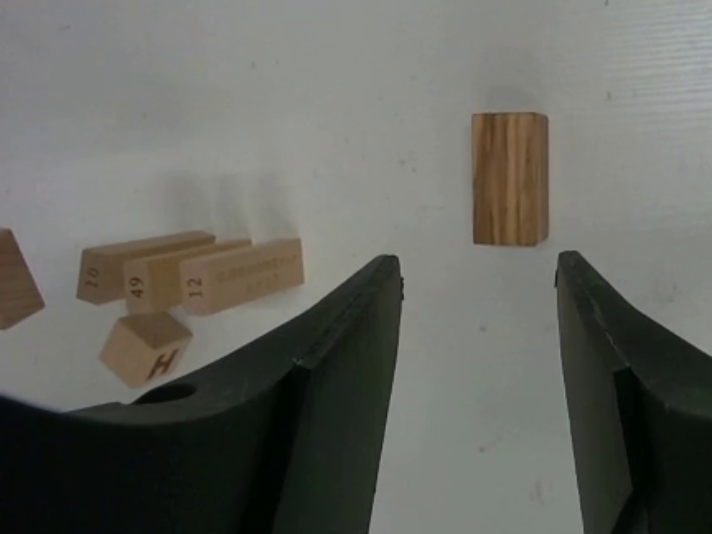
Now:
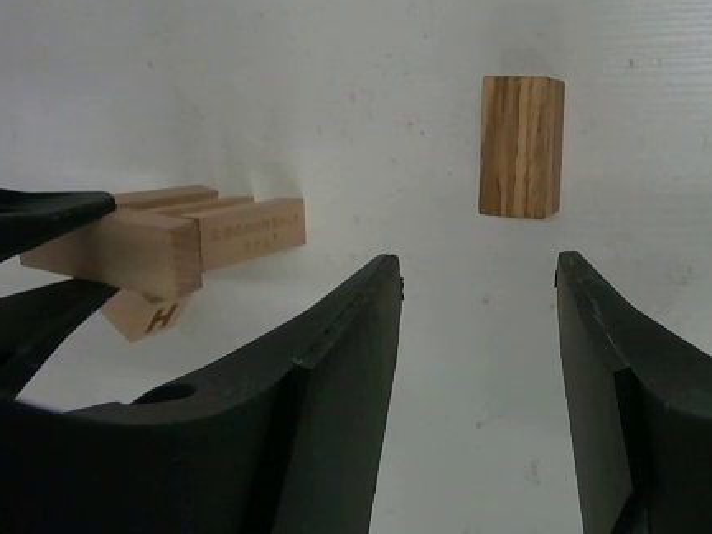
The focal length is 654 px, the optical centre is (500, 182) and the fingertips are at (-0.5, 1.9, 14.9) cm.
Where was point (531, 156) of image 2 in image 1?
[521, 187]
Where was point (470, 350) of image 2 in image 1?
[470, 376]
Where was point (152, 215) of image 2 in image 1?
[151, 261]
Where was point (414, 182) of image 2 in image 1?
[409, 217]
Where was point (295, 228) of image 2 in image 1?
[294, 268]
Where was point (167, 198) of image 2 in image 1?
[165, 245]
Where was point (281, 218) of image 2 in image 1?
[280, 258]
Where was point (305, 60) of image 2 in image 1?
[298, 106]
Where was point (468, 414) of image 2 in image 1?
[471, 439]
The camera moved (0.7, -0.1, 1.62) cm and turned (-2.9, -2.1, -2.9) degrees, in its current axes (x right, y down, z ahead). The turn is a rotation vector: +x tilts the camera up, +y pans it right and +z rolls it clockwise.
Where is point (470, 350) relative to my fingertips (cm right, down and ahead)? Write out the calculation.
In image 1: (470, 376)
Lens distortion: small
With the camera's turn undone = (470, 376) rotated by (2.9, 2.1, 2.9) degrees = (485, 339)
Parallax in x = 485 - 470 = 15 px
Pixels from centre = 485 - 500 = -15 px
Depth = (focal length * move right - pixels from centre * move ahead) / parallax = (654 * 0.7 - (-15) * 1.62) / 15 = (457.8 - (-24.3)) / 15 = 482.1 / 15 = 32.1 cm
Right of the camera = (x - centre x) * depth / focal length = (470 - 500) * 32.1 / 654 = -1.5 cm
Down from the camera = (y - centre y) * depth / focal length = (350 - 182) * 32.1 / 654 = 8.2 cm
Offset = (right, down, depth) - fingertips = (-1.5, 8.2, 32.1) - (-0.5, 1.9, 14.9) = (-1.0, 6.3, 17.2) cm
If I closed now, would that point be between the fingertips? no
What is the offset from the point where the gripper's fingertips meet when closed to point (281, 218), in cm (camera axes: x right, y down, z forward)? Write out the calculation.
In image 1: (280, 258)
Lens distortion: small
With the camera's turn undone = (280, 258) rotated by (2.9, 2.1, 2.9) degrees = (305, 214)
Parallax in x = 305 - 281 = 24 px
Pixels from centre = 305 - 500 = -195 px
Depth = (focal length * move right - pixels from centre * move ahead) / parallax = (654 * 0.7 - (-195) * 1.62) / 24 = (457.8 - (-315.9)) / 24 = 773.7 / 24 = 32.2 cm
Right of the camera = (x - centre x) * depth / focal length = (281 - 500) * 32.2 / 654 = -10.8 cm
Down from the camera = (y - centre y) * depth / focal length = (218 - 182) * 32.2 / 654 = 1.8 cm
Offset = (right, down, depth) - fingertips = (-10.8, 1.8, 32.2) - (-0.5, 1.9, 14.9) = (-10.3, -0.1, 17.3) cm
If I closed now, would that point be between the fingertips? no
